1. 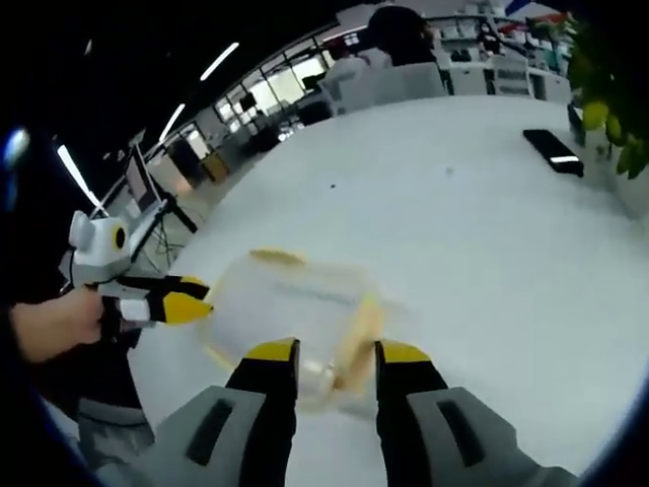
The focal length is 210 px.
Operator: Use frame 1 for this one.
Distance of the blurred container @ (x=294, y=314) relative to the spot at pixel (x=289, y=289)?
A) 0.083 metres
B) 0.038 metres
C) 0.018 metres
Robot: B
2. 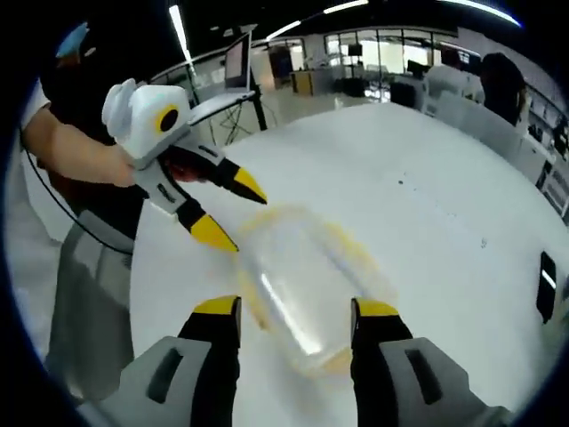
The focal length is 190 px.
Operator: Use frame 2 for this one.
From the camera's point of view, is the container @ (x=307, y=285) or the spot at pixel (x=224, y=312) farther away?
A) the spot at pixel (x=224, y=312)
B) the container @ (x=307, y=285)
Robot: B
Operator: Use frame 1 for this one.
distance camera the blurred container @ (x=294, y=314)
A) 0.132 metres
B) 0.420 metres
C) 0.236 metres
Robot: C
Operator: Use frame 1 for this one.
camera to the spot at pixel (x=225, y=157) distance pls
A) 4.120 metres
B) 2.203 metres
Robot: A
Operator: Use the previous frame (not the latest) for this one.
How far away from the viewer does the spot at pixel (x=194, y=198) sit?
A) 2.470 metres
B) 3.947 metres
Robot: B
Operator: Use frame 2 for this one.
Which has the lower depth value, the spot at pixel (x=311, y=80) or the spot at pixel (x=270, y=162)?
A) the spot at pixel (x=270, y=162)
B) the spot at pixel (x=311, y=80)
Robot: A
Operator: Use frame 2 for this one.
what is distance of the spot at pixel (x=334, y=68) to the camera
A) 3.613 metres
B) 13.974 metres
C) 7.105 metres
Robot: A
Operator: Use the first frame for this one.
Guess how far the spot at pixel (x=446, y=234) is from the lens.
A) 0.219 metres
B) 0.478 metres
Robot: A
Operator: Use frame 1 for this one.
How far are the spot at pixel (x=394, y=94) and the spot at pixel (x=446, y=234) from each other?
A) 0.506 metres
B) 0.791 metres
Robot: B
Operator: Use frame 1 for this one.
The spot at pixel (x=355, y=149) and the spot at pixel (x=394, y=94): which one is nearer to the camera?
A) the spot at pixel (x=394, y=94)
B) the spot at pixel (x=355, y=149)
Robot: B
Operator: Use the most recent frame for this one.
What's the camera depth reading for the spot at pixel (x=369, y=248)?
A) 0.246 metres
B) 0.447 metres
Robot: A
